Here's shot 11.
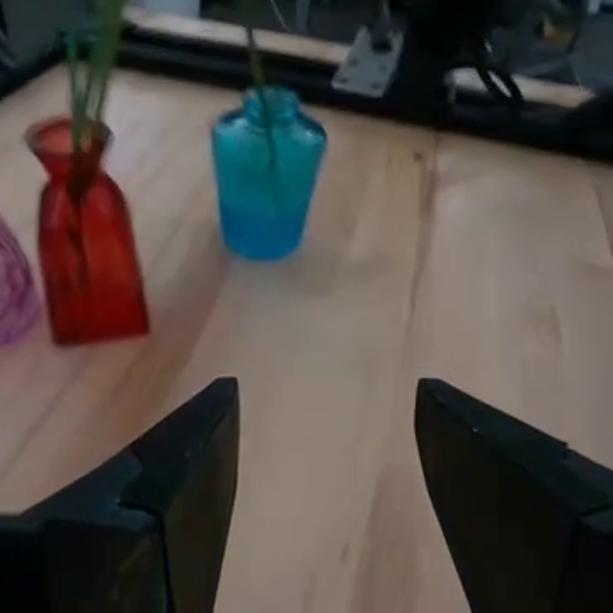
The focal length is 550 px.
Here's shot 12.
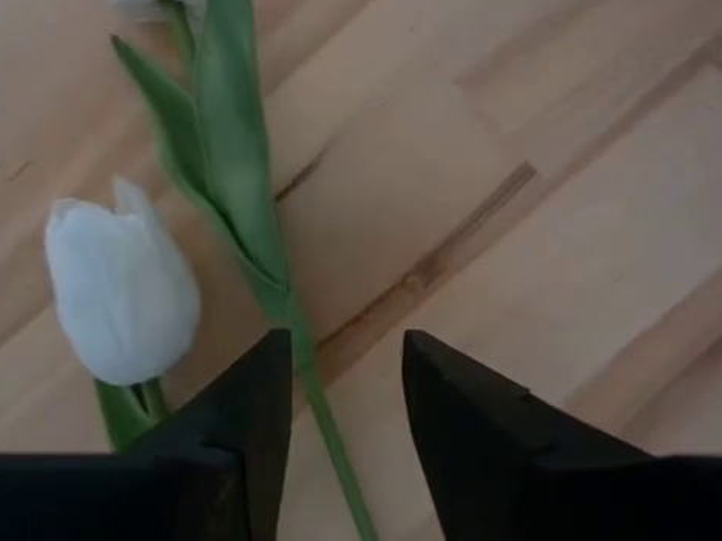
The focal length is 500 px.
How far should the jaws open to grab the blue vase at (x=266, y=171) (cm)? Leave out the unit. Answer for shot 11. 6.2
